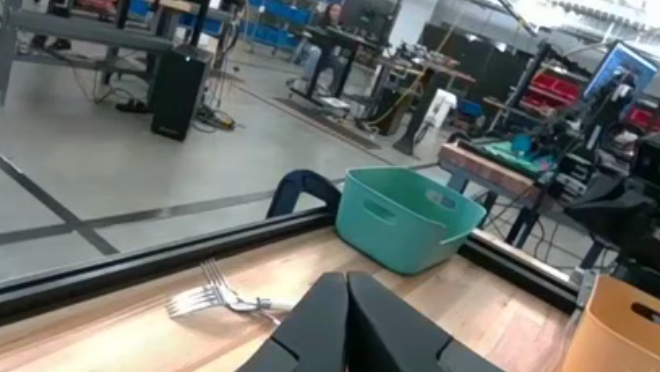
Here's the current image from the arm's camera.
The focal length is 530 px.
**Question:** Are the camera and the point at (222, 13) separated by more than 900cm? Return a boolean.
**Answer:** false

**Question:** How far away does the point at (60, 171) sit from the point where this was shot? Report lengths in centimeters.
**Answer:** The camera sees the point at (60, 171) at a depth of 249.2cm.

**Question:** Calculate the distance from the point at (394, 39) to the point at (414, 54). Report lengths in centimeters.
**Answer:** The point at (414, 54) lies at a distance from the point at (394, 39) of about 23.5cm.

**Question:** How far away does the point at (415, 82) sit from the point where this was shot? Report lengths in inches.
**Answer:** The camera sees the point at (415, 82) at a depth of 193.8in.

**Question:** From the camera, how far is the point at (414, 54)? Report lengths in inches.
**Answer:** The camera sees the point at (414, 54) at a depth of 191.2in.

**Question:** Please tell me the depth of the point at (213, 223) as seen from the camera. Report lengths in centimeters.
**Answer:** Measured from the camera, the point at (213, 223) is 257.7cm away.

